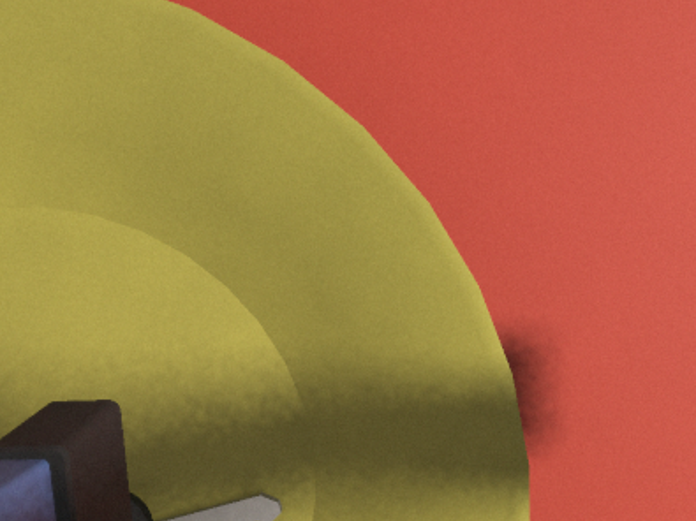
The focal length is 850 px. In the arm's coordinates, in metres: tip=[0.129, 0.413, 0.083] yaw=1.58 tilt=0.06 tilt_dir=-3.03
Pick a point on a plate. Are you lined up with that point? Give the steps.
Plate: pixel (194, 296)
Spot straight below the gripper: (497, 399)
Error right in the picture: about -0.059 m
Error up in the picture: about 0.018 m
Picture right, in the arm's axes = (cos(yaw), sin(yaw)) = (cos(1.58), sin(1.58)) = (-0.009, 1.000)
Picture up, in the arm's axes = (-sin(yaw), cos(yaw)) = (-1.000, -0.009)
Move = error right * picture right + error up * picture up = -0.059 * (-0.009, 1.000) + 0.018 * (-1.000, -0.009) = (-0.017, -0.059) m
Target = tip + move = (0.129, 0.413) + (-0.017, -0.059) = (0.112, 0.354) m
Distance to move = sqrt((-0.017)^2 + (-0.059)^2) = 0.061 m
Lined up (within 0.02 m)? 0.061 >= 0.02, so no
